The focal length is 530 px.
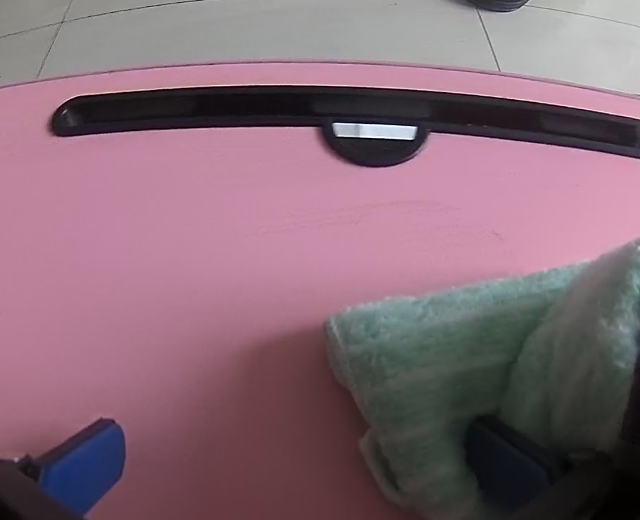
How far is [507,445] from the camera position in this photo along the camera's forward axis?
0.358ft

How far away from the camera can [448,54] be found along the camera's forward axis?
0.606 metres

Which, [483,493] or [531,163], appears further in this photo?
[531,163]

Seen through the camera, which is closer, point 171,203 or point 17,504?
point 17,504

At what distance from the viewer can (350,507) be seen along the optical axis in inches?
5.71

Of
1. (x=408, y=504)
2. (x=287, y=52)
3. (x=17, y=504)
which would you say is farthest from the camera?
(x=287, y=52)

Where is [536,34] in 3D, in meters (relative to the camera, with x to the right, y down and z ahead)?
(0.297, -0.313, 0.632)

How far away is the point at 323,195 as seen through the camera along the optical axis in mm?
194

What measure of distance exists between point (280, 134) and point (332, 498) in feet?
0.451

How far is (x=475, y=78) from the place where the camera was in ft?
0.729

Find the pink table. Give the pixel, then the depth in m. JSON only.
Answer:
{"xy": [156, 295], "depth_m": 0.177}

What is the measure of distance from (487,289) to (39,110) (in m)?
0.215

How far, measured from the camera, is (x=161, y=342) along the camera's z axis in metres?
0.169

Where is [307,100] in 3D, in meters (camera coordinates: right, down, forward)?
(-0.005, -0.068, 0.215)

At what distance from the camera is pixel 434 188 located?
19.5 cm

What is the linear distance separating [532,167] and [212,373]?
5.80 inches

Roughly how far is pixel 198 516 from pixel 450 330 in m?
0.093

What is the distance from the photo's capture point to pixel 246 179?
198mm
